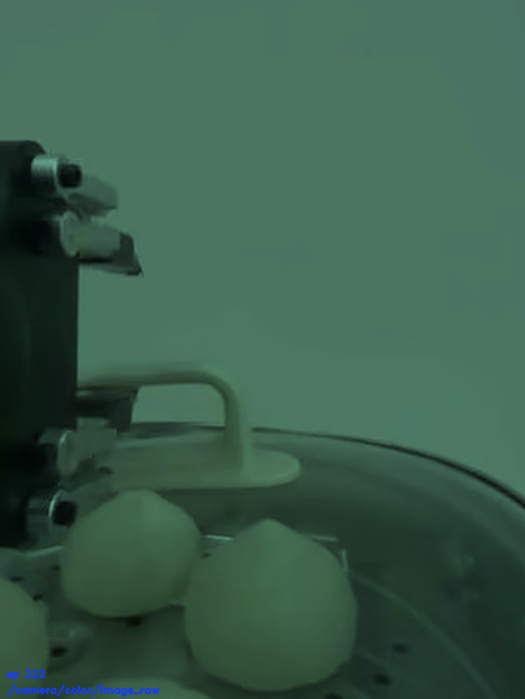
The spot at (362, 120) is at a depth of 46.1 cm.
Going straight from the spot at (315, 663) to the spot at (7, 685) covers 11.3 cm.
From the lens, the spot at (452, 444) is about 49.7 cm away.
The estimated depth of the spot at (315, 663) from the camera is 21.0 cm.
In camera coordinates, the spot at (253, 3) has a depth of 46.1 cm.
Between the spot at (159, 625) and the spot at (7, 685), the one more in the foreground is the spot at (7, 685).
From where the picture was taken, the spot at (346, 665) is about 25.1 cm away.
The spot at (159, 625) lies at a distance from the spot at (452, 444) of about 34.1 cm.
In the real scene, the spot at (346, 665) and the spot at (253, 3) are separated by 52.3 cm, point to point.
